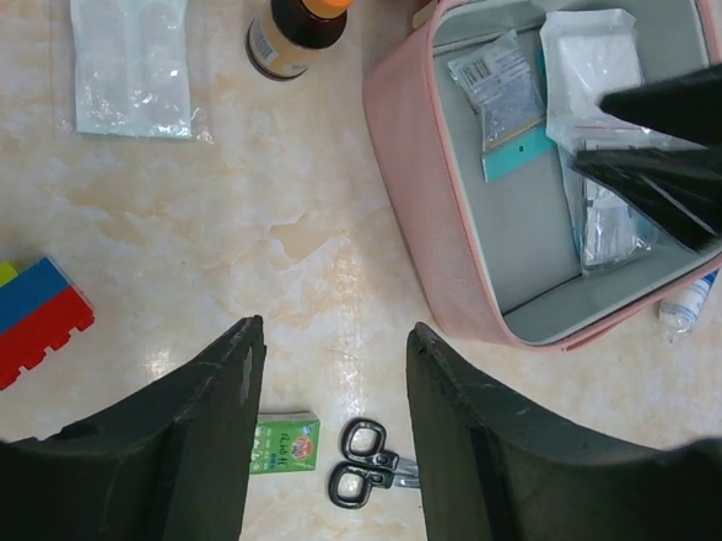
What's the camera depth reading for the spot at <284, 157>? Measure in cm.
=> 35.2
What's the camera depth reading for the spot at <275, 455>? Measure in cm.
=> 33.6
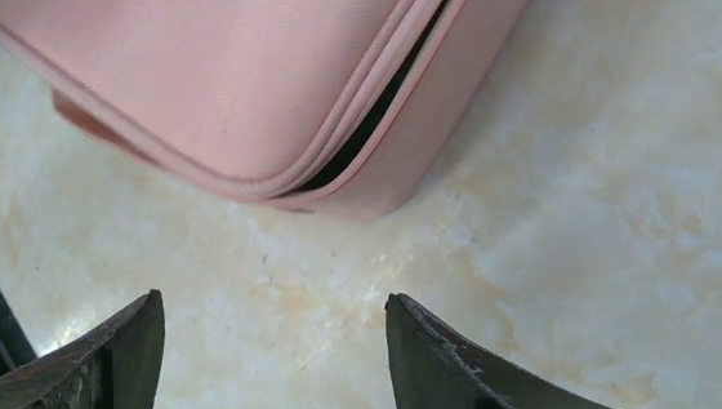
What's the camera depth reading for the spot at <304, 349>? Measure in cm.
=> 29.6
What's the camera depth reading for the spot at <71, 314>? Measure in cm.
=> 34.2
